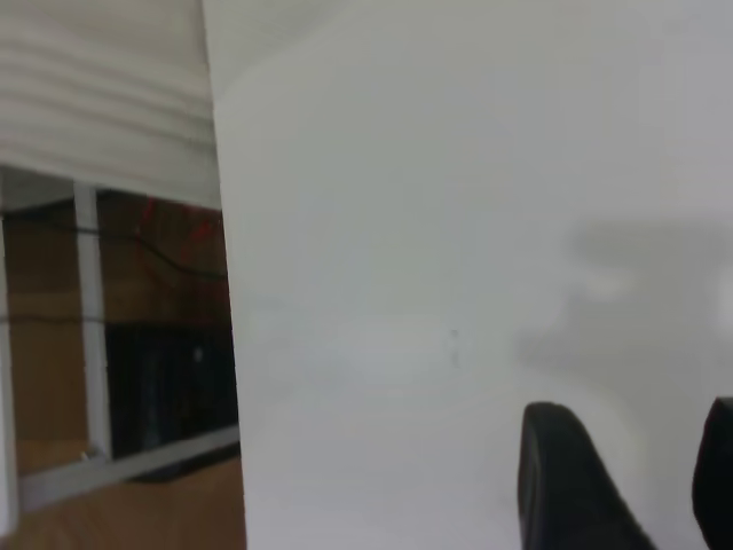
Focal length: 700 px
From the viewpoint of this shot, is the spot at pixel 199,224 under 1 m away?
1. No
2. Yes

1. No

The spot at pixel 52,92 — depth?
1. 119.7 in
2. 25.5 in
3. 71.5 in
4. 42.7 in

2. 25.5 in

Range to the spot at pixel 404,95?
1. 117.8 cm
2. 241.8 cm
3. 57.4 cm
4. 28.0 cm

3. 57.4 cm

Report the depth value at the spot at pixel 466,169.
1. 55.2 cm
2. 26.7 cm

1. 55.2 cm

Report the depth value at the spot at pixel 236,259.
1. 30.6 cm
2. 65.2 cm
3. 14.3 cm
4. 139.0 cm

2. 65.2 cm

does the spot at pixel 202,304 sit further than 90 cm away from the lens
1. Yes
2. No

1. Yes

